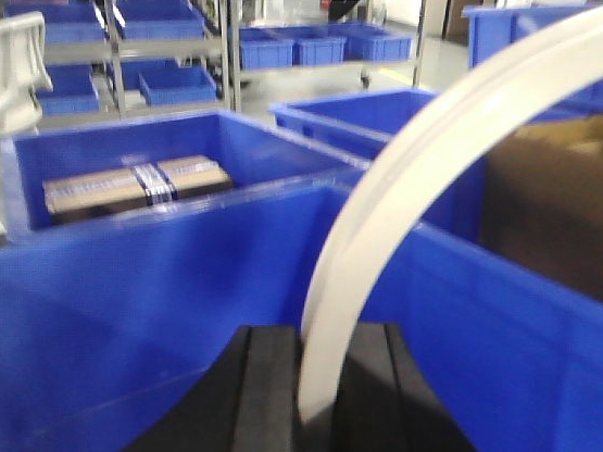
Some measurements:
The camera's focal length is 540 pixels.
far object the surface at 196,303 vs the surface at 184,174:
surface at 184,174
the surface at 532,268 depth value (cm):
61.1
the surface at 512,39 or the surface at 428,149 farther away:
surface at 512,39
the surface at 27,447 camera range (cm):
44.2
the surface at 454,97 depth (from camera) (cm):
9.7
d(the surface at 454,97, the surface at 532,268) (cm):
57.0
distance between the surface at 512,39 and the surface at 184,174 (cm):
68.9
